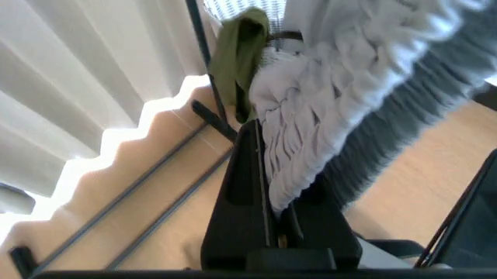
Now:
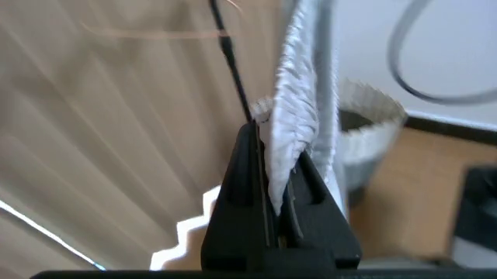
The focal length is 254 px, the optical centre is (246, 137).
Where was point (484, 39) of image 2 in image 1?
out of view
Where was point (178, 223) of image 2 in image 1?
[104, 130]
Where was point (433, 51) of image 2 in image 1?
out of view
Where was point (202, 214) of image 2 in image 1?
[137, 124]
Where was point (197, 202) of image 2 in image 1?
[133, 109]
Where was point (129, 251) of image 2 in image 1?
[24, 155]
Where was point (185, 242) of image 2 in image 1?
[113, 153]
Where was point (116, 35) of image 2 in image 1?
out of view
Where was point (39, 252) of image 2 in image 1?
out of view
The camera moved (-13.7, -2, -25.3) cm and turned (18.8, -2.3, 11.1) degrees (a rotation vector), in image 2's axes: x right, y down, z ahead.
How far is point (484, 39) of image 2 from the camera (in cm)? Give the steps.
Same point in image 1: out of view, so can't triangulate
Depth ≈ 97.8 cm
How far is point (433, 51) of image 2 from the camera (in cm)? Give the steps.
Same point in image 1: out of view, so can't triangulate
Depth ≈ 109.7 cm
